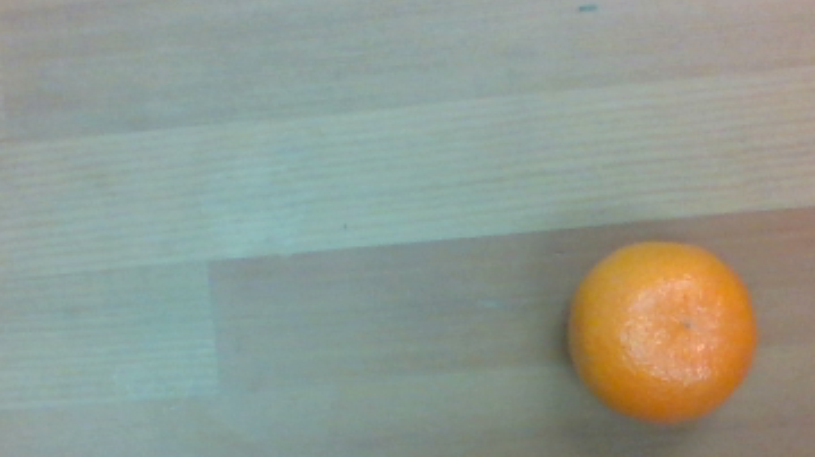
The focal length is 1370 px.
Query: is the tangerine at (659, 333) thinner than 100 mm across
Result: Yes.
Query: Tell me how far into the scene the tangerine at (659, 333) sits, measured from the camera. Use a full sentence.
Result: The estimated depth of the tangerine at (659, 333) from the camera is 375 mm.
